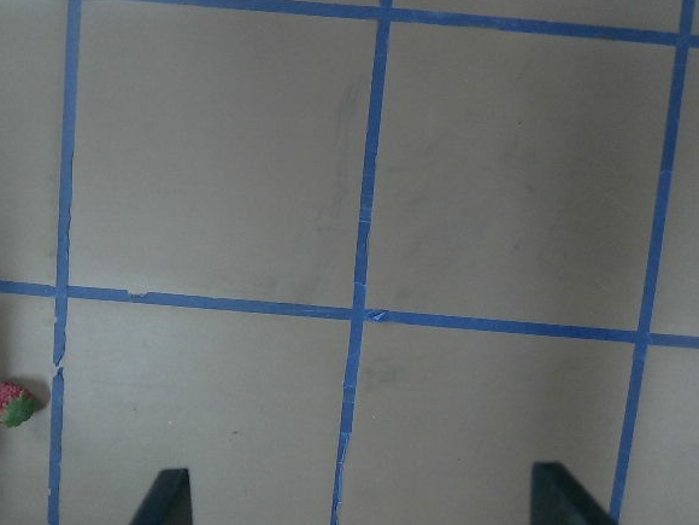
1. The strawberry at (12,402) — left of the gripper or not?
Yes
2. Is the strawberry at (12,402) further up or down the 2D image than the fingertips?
Up
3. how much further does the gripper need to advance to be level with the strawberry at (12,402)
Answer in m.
0.276
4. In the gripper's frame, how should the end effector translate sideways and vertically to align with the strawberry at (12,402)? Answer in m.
0.256 left, then 0.071 down
